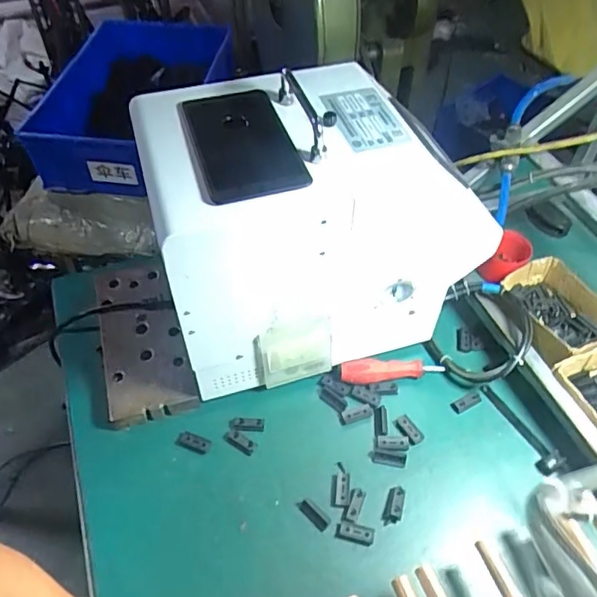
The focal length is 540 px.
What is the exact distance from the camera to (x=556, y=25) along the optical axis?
1235 millimetres

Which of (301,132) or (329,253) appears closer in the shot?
(329,253)

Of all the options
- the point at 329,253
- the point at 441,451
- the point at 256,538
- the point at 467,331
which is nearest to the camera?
the point at 329,253

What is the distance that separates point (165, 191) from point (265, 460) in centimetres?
35.6

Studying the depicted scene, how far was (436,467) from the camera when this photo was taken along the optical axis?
2.000 ft

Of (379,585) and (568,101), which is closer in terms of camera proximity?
(379,585)

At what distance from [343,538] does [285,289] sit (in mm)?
264

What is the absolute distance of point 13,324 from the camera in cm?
178.9

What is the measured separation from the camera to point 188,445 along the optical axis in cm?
62.6

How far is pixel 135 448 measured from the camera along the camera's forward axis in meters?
0.631

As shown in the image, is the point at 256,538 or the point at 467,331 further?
the point at 467,331

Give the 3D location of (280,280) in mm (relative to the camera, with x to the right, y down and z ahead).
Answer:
(-18, -17, 527)

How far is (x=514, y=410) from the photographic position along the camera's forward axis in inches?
25.38

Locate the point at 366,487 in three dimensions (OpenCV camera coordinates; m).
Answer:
(0.074, 0.206, 0.592)

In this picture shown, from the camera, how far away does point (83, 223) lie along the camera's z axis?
4.036ft

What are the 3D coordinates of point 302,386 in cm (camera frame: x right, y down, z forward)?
(0.5, 11.1, 68.1)

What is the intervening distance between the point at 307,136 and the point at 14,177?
215.3 centimetres

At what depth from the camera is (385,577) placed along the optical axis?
0.537 m

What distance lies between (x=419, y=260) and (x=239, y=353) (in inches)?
8.64

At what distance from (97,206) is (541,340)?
100.4 cm

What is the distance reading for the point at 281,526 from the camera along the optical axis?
574mm

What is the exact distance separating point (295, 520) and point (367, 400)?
0.166 m

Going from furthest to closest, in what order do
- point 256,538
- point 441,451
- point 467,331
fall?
1. point 467,331
2. point 441,451
3. point 256,538
